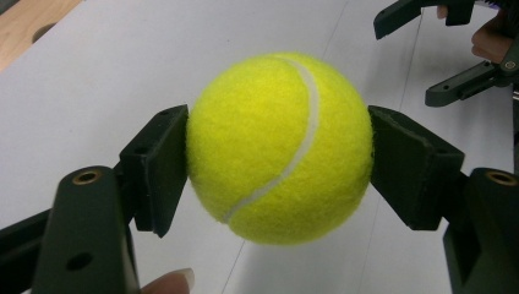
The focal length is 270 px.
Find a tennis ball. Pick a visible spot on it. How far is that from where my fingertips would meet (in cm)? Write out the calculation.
Where the fingertips would meet: pixel (271, 135), depth ~ 10.8 cm
Tennis ball: pixel (279, 147), depth ~ 8.2 cm
Ahead = object depth - fingertip depth = 8.2 - 10.8 = -2.6 cm
Right of the fingertips ~ 0.1 cm
Down from the fingertips ~ 0.5 cm
Distance = sqrt(ahead**2 + right**2 + down**2) = sqrt((-2.6)**2 + 0.1**2 + 0.5**2) = 2.6 cm
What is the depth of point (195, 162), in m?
0.096
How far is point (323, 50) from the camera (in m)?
0.305
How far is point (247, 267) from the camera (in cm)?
20.1
